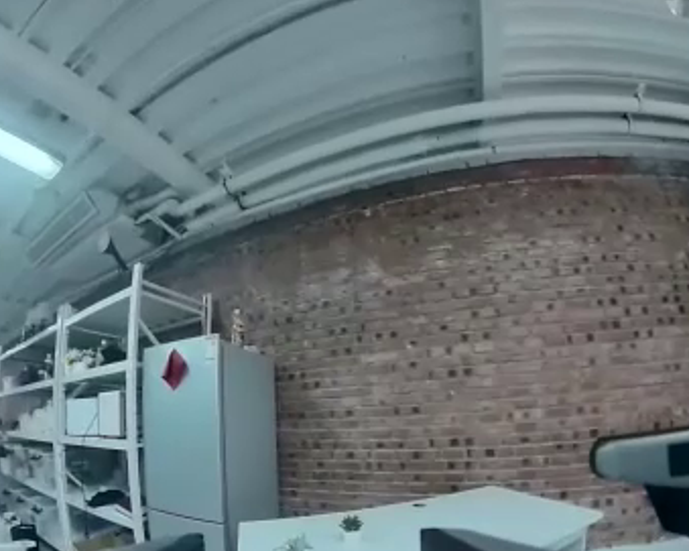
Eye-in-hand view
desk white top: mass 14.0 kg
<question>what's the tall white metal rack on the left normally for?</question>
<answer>It's for storing boxes and other items on its shelves.</answer>
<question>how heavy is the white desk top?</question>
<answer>14.0 kg</answer>
<question>Estimate the distance that separates the fridge @ 204,472 and the surface at 55,413.</question>
<answer>4.5 ft</answer>
<question>Which sits closer to the camera, the surface at 236,177 or the fridge @ 204,472, in this frame?</question>
<answer>The fridge @ 204,472</answer>
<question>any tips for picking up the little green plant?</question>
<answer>Grip it low by its pot and keep it upright so the leaves don't get crushed.</answer>
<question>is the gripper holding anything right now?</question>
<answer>No, it doesn't appear to be holding or touching anything.</answer>
